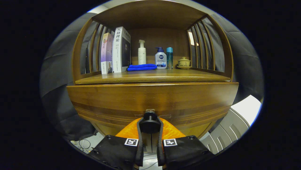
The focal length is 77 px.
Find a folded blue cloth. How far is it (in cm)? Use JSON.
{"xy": [142, 67], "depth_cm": 33.5}
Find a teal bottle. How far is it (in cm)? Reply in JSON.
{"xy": [169, 58], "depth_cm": 37.4}
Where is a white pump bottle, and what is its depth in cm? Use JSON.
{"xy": [141, 53], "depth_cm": 36.0}
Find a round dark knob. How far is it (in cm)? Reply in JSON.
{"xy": [150, 122], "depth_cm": 11.8}
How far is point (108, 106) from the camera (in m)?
0.16
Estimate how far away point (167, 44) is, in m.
0.43
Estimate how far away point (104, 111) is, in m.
0.17
